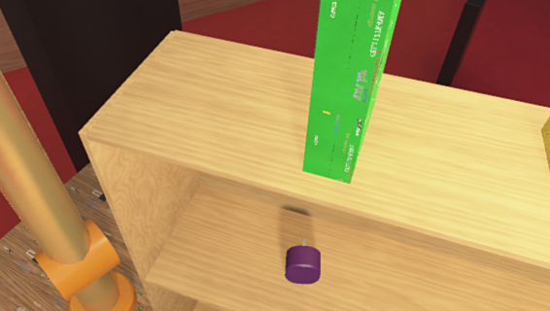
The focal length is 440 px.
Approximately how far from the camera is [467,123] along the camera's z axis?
1.210 feet

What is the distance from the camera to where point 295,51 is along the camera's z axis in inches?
113.01

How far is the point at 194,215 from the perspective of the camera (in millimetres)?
590

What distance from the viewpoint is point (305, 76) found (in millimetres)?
408

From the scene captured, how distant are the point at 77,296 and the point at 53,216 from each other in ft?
0.630

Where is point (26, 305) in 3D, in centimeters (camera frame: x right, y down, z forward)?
(-43.2, 26.1, 74.9)

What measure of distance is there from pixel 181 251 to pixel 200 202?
79mm

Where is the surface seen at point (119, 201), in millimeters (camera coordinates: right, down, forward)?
(-151, 45, 423)

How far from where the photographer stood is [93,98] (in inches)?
56.37

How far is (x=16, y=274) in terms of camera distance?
2.588 feet

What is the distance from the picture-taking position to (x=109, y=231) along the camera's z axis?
2.817ft

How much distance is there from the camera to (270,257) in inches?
21.62

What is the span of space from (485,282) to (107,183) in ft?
1.462

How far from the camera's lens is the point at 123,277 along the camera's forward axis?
0.754m

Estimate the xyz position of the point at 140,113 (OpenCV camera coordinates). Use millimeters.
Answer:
(-112, -35, 368)
